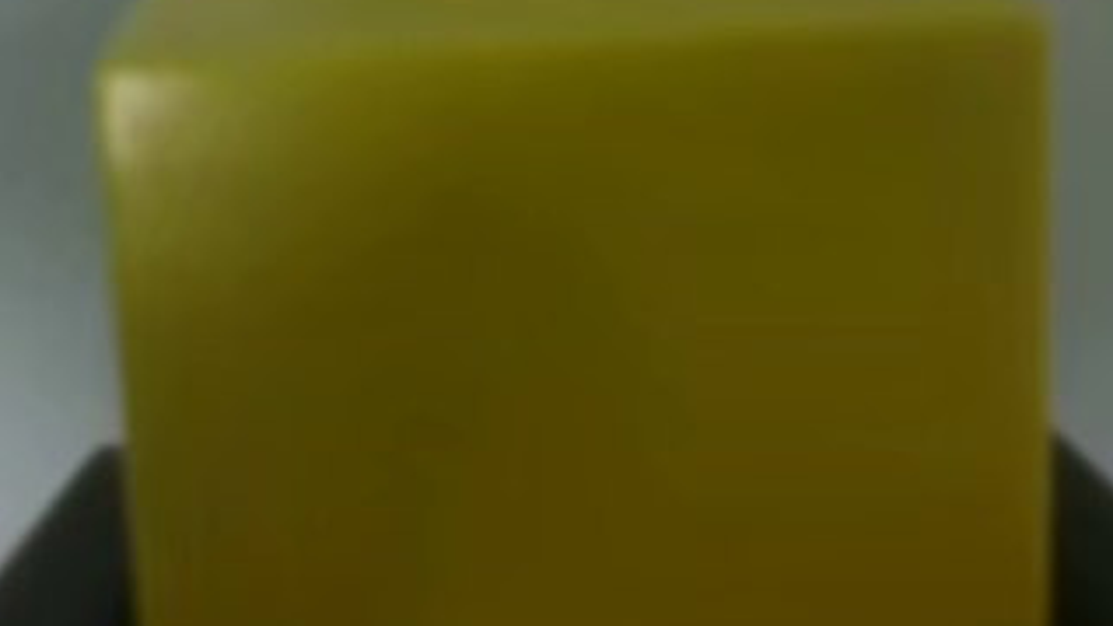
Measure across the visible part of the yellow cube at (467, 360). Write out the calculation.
Actual span ≈ 4.2 cm
Endpoints: (122, 363), (1043, 355)
Apparent span = √((1043 - 122)² + (363 - 355)²) = 921 px
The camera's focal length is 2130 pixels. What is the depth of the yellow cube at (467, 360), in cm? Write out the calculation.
Depth = focal length · actual span / apparent span = 2130 · 4.2 / 921 = 9.7 cm
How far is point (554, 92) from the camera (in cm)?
9.3
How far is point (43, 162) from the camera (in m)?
0.127
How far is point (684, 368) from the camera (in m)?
0.097
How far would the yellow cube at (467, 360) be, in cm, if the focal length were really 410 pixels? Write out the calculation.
Depth = focal length · actual span / apparent span = 410 · 4.2 / 921 = 1.9 cm
